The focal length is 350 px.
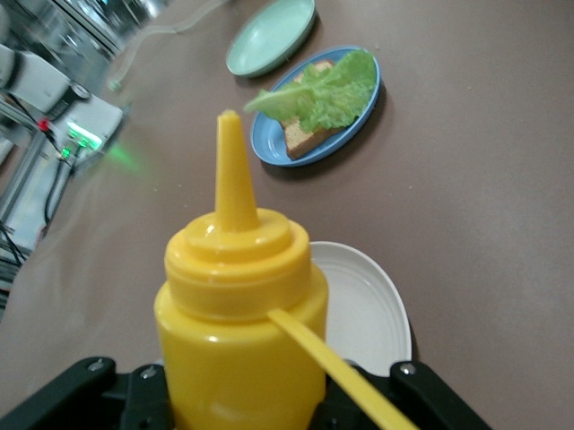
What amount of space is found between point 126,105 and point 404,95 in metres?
0.929

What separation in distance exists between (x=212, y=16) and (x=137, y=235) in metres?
0.729

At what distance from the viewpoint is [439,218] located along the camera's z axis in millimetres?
311

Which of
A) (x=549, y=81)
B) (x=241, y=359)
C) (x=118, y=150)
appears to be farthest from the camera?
(x=118, y=150)

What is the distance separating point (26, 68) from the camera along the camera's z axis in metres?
0.799

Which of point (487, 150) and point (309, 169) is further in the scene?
point (309, 169)

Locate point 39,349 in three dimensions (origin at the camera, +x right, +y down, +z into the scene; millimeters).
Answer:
(-451, 240, 619)

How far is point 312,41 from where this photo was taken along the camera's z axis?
0.598 m

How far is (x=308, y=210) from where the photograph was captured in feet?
1.337

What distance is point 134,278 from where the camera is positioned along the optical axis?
1.811 ft

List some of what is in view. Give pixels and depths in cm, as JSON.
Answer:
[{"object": "yellow squeeze bottle", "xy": [238, 339], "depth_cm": 8.2}]

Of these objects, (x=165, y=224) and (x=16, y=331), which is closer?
(x=165, y=224)

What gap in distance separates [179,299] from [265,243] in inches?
1.05

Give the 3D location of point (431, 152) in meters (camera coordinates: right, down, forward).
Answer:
(0.144, -0.065, 0.350)

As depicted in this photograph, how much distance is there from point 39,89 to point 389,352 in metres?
0.974

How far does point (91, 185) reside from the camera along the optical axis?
0.879 metres

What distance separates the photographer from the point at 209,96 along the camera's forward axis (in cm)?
73.3

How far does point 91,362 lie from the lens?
0.338 ft
